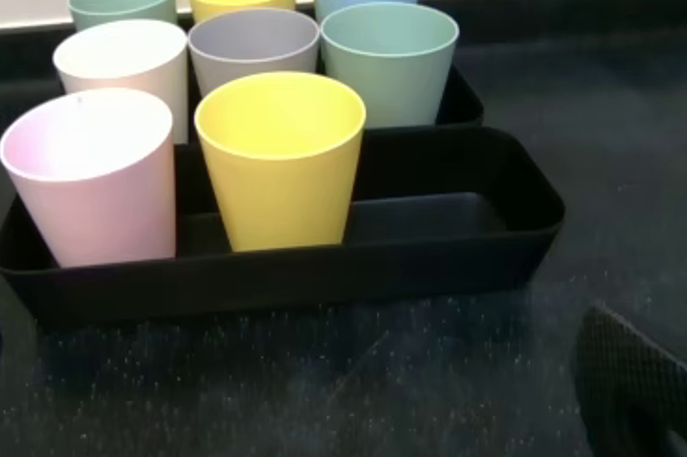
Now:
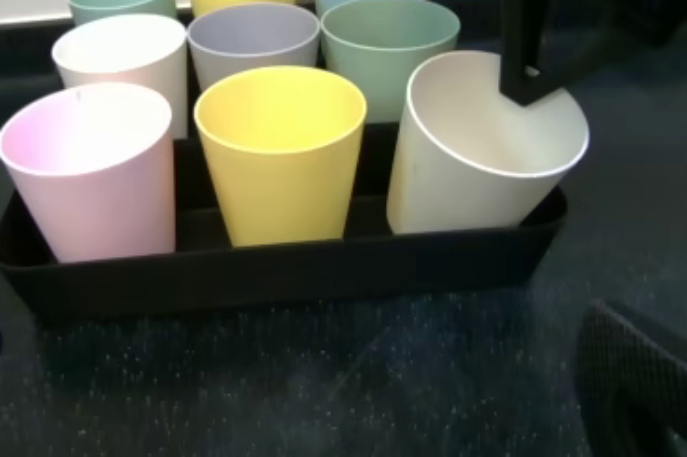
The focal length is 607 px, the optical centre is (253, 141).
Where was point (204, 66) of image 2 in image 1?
[205, 71]
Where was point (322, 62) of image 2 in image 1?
[321, 68]
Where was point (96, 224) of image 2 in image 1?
[97, 229]
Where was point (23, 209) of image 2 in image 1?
[24, 214]
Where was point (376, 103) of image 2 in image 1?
[375, 109]
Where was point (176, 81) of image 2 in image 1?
[177, 86]
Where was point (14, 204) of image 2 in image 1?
[15, 209]
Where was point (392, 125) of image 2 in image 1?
[391, 131]
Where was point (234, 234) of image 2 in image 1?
[234, 239]
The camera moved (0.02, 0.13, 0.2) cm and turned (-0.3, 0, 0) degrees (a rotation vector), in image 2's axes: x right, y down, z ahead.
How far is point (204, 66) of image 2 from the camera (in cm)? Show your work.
Match in image 1: (205, 71)
Lens distortion: small
With the camera's turn undone = (205, 71) rotated by (0.3, 0, 0) degrees = (205, 68)
Shift in y = 68 - 66 = 2 px, too small to triangulate
Depth ≈ 34.1 cm
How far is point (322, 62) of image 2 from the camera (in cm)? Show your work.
Match in image 1: (321, 68)
Lens distortion: small
With the camera's turn undone = (321, 68) rotated by (0.3, 0, 0) degrees = (321, 65)
Shift in y = 65 - 62 = 3 px, too small to triangulate
Depth ≈ 36.7 cm
